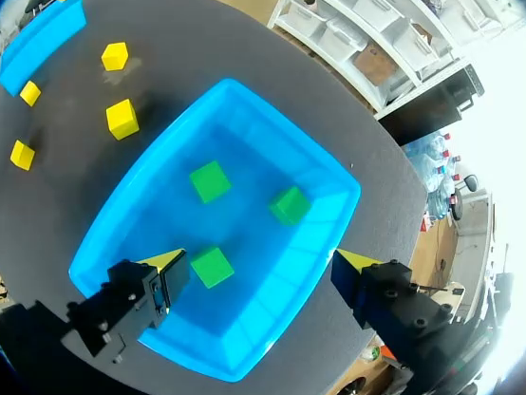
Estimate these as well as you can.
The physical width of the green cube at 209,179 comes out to 29mm.
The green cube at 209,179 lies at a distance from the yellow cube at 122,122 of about 116mm.
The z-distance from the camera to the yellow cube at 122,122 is 162mm.
